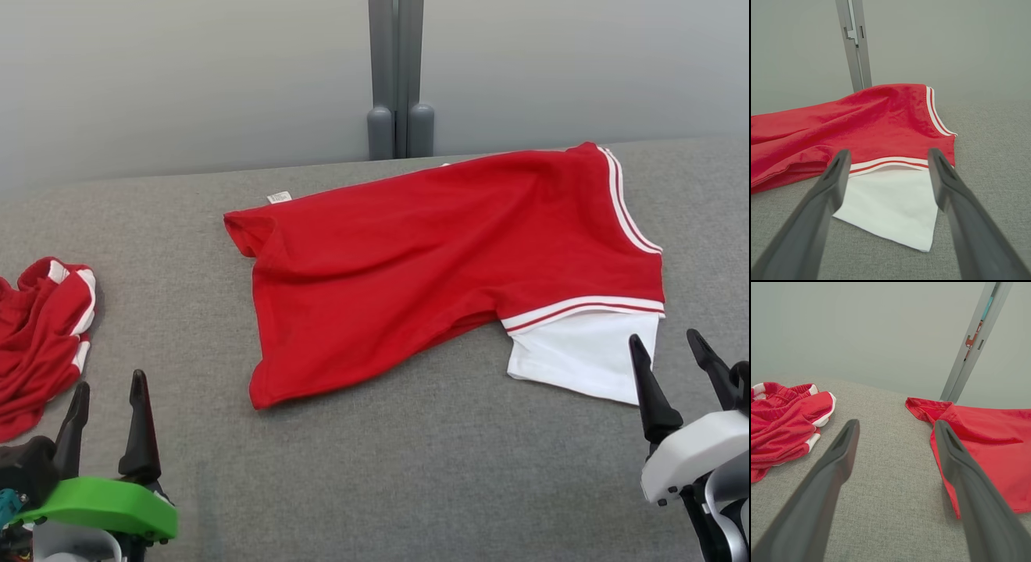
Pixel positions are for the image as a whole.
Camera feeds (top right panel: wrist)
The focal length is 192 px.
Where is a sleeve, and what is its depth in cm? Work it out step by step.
Location: (889, 205)
Edges: (880, 237), (904, 166)
Apparent size = √((904 − 880)² + (237 − 166)²) = 75 px
Actual size ≈ 9.0 cm
Depth = focal length × actual size ÷ apparent size = 192 × 9.0 ÷ 75 = 23.0 cm
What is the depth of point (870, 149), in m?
0.27
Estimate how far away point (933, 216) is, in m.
0.21
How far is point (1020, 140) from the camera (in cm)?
30.9
